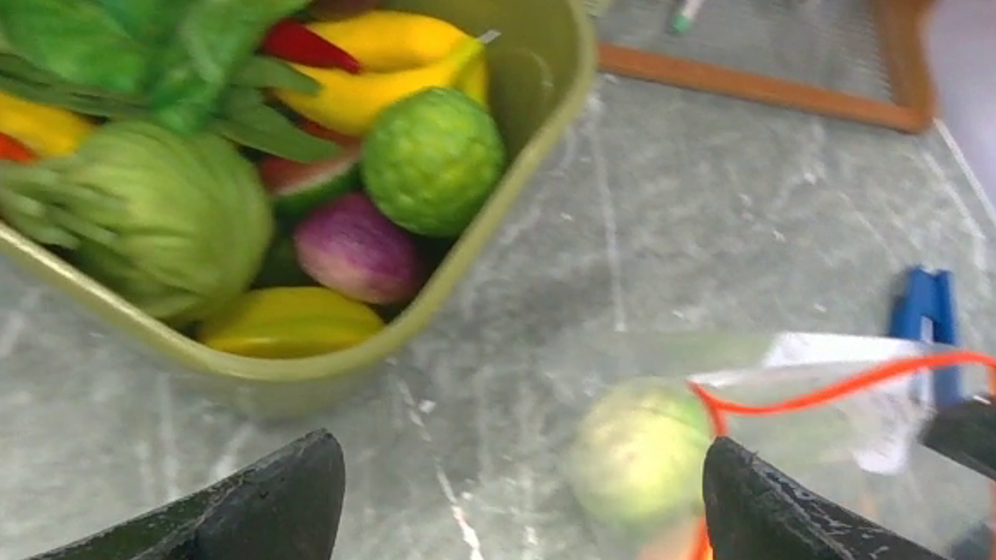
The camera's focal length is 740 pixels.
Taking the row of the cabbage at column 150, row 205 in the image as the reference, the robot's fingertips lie below it.
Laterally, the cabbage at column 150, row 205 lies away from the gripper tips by 7 in left.
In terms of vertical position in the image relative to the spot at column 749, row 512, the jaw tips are further up.
